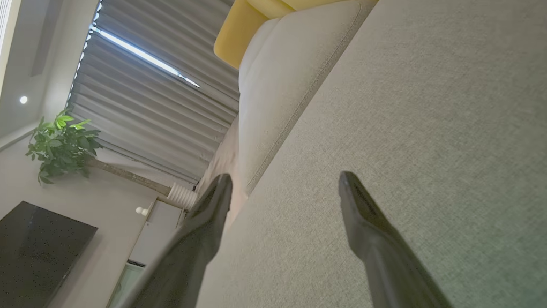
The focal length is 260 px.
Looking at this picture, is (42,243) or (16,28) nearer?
(42,243)

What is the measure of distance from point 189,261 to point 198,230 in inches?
0.40

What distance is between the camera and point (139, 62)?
345.8 centimetres

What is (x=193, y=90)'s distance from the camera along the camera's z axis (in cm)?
366.1

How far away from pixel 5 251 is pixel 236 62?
8.388 ft

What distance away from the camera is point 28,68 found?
2938 millimetres

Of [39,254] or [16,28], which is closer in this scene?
[39,254]

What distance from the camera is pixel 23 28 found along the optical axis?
261.1 cm

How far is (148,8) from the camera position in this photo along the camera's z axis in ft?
10.57

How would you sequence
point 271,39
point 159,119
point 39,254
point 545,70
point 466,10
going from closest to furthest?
point 545,70 < point 466,10 < point 271,39 < point 39,254 < point 159,119

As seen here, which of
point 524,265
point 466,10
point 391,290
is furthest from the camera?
point 466,10

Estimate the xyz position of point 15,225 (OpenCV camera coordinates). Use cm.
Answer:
(-223.8, 62.3, 225.5)

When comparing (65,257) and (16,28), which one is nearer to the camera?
(65,257)

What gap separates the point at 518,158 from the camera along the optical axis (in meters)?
0.13

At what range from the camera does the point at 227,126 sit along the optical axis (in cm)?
390.4

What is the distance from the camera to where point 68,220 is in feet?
8.40

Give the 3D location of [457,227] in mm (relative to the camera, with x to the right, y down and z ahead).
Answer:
(100, 40, 138)

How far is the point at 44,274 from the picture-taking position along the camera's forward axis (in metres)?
2.07

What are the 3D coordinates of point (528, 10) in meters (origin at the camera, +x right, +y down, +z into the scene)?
(0.159, -0.090, 0.154)

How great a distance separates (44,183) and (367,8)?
139.92 inches

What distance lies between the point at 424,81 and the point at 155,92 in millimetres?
3907

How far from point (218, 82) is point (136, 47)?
108.5 cm

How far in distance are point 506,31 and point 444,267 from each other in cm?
15.4
